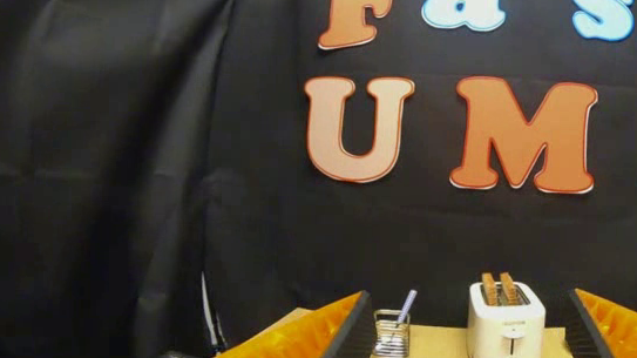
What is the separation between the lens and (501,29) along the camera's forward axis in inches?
31.99

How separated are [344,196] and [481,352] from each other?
53.7 cm

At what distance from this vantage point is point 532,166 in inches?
29.62

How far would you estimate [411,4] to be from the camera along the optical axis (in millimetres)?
923

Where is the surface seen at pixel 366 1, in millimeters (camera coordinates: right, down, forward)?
(100, -561, 972)

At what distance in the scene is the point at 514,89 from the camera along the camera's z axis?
78.0 centimetres

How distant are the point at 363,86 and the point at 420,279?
557 millimetres

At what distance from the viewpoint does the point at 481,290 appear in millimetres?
630

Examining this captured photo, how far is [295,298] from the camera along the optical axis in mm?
1011

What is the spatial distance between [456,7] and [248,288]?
1.01 meters

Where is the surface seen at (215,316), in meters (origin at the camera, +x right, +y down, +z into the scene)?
(-0.323, 0.427, 0.992)

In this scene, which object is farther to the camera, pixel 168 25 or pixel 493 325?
pixel 168 25

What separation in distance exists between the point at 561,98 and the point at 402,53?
41.8 centimetres

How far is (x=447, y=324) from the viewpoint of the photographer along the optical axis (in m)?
0.82

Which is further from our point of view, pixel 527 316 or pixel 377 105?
pixel 377 105

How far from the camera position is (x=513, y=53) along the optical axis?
2.599 feet

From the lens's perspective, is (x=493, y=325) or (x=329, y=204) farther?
(x=329, y=204)

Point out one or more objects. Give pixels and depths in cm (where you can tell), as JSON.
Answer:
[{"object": "white toaster", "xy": [507, 329], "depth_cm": 47.9}, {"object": "small clear glass holder", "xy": [391, 338]}]
